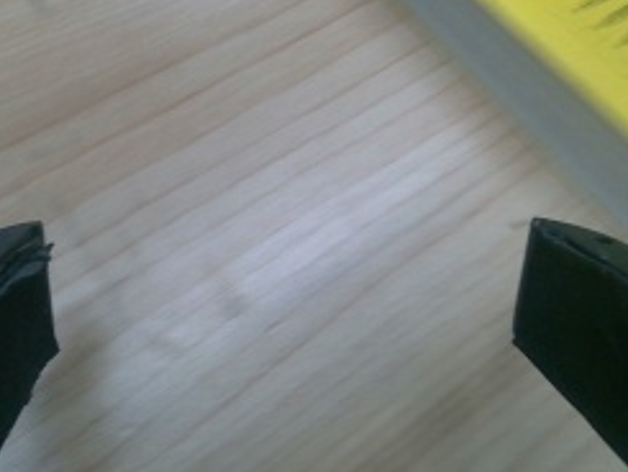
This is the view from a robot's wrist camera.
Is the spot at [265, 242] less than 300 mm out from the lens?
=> Yes
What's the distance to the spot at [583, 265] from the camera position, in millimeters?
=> Approximately 85 mm
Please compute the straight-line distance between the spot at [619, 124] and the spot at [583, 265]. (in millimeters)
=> Approximately 62 mm
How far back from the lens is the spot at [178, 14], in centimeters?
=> Approximately 14.7 cm
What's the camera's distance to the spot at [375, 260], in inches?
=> Approximately 5.2 in
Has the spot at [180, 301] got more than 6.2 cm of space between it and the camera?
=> Yes
